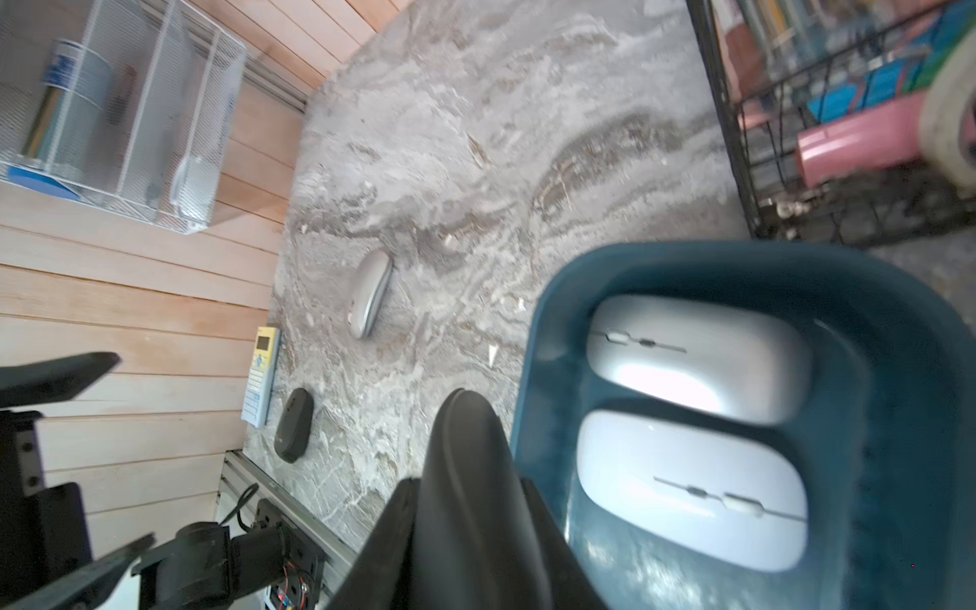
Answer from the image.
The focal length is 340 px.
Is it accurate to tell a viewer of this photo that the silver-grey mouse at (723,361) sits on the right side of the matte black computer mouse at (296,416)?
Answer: Yes
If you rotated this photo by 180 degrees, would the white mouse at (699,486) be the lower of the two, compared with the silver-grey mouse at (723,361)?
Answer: No
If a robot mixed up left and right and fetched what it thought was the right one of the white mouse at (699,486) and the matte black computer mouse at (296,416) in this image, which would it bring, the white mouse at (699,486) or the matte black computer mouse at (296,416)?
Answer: The matte black computer mouse
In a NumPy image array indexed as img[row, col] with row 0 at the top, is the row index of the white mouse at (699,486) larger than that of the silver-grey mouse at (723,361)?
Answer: Yes
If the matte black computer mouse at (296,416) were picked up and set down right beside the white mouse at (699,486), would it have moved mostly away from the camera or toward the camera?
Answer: Toward the camera
